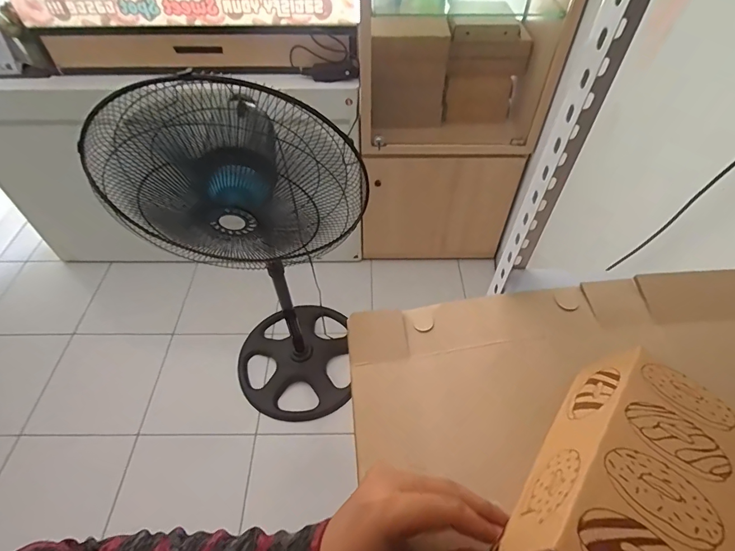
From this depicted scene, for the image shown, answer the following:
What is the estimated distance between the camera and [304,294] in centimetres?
167.7

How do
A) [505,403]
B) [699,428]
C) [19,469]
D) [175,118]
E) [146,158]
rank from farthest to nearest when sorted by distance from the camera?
[19,469], [146,158], [175,118], [505,403], [699,428]

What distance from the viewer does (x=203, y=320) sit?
1689 millimetres

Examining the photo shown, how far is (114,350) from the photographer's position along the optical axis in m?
1.62

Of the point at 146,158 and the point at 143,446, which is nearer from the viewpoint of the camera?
the point at 146,158

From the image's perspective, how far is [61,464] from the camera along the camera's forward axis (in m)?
1.39

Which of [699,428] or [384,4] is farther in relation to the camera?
[384,4]

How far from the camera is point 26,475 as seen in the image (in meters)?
1.35

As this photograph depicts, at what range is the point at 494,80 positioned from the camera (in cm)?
144.7

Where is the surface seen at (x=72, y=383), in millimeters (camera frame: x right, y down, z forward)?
(-1095, 402, 1538)

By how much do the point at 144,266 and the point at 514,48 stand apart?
1.73m

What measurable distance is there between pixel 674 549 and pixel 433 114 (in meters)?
1.50

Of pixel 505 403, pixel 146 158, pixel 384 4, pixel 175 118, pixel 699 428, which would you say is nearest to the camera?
pixel 699 428

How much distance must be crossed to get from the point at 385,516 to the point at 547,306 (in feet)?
0.87

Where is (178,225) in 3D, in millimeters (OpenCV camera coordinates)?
(-383, -101, 837)

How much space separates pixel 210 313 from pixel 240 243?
0.91 m

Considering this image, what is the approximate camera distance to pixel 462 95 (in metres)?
1.49

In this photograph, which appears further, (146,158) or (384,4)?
(384,4)

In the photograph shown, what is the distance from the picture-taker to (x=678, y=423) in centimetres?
25.7

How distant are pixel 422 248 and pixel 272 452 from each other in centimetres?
98.9

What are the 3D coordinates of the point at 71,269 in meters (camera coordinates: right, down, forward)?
(-1.265, -0.025, 1.770)

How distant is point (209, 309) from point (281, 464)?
70.5 centimetres

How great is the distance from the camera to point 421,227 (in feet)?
5.62
